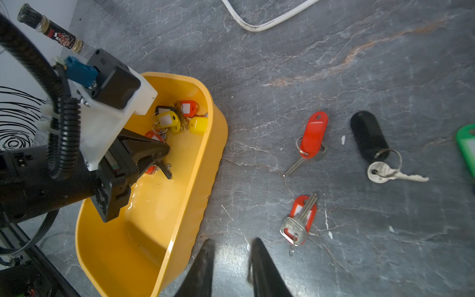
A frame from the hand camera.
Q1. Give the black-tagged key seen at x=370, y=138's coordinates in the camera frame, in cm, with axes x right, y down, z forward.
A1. [13.1, -0.8, 15.8]

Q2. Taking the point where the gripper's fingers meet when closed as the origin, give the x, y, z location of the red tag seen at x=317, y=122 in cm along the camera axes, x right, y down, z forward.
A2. [8.8, -7.6, 7.9]

